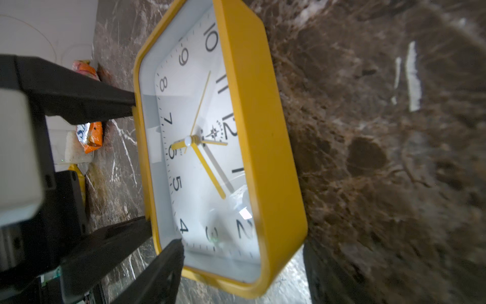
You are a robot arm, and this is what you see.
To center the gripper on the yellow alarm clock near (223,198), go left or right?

left

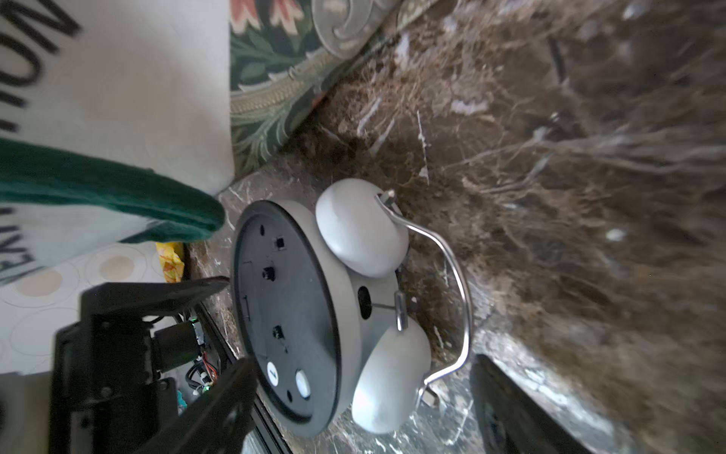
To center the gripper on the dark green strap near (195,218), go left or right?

left

